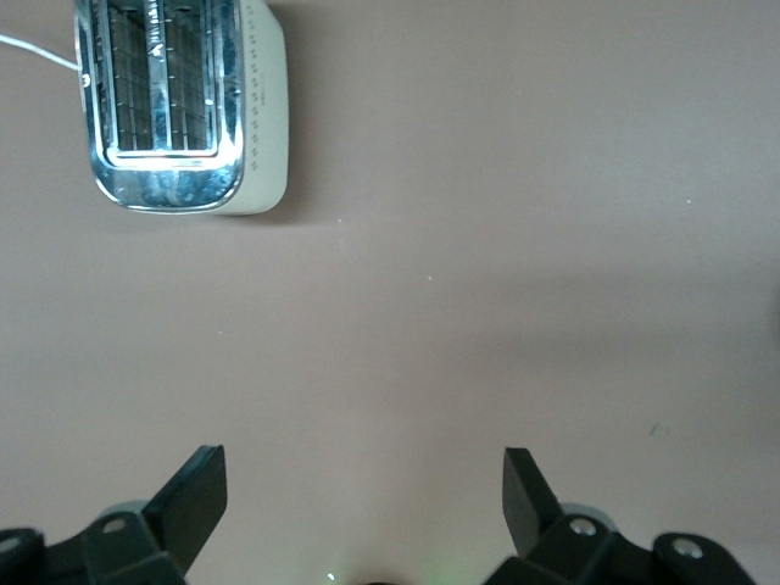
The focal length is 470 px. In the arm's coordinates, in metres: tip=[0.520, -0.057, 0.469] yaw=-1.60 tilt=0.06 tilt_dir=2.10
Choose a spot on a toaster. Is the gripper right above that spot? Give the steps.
Toaster: at (184, 102)
Where the gripper would land: (404, 301)
Offset right in the picture ≈ -0.210 m
Offset up in the picture ≈ 0.220 m
Picture right, in the arm's axes = (cos(yaw), sin(yaw)) = (cos(-1.60), sin(-1.60)) = (-0.029, -1.000)
Picture up, in the arm's axes = (-sin(yaw), cos(yaw)) = (1.000, -0.029)
Move = offset right * picture right + offset up * picture up = -0.210 * (-0.029, -1.000) + 0.220 * (1.000, -0.029) = (0.226, 0.204) m
Target = tip + move = (0.520, -0.057) + (0.226, 0.204) = (0.746, 0.147) m
Length of the move = sqrt(0.226^2 + 0.204^2) = 0.304 m
Lined up (within 0.02 m)? 0.304 >= 0.02, so no
